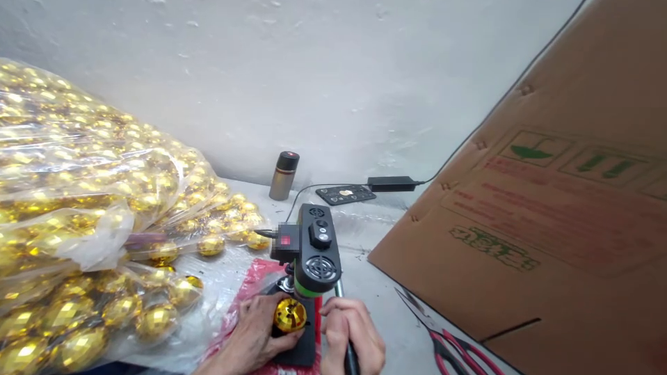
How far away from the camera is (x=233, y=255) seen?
17.94 inches

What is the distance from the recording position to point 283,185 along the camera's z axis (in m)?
0.664

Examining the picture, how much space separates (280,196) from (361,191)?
0.829 ft

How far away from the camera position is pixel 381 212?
58.0 centimetres

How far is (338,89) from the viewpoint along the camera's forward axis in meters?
0.605

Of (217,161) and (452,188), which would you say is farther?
(217,161)

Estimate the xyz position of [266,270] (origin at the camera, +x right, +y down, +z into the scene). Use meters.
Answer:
(-0.137, 0.224, 0.438)

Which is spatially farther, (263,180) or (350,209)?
(263,180)

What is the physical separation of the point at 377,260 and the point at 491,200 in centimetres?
29.1

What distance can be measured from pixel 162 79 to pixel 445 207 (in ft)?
2.755

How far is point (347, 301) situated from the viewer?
24.5 cm

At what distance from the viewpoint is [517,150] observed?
35.0cm

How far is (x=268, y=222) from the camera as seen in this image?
20.67 inches

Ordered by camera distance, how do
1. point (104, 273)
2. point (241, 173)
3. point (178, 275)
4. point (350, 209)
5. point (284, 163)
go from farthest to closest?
point (241, 173) → point (284, 163) → point (350, 209) → point (178, 275) → point (104, 273)

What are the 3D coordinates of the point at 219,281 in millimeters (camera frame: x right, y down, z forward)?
(-219, 242, 395)

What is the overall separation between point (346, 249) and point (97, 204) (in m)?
0.544

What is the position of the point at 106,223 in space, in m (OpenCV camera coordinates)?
(-0.283, 0.061, 0.223)

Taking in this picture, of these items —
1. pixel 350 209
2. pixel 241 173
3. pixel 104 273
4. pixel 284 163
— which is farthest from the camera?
pixel 241 173

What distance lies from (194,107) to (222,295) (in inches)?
26.68

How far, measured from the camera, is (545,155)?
33.9cm

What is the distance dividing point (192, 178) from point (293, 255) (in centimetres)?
36.5

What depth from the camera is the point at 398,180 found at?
27.09 inches
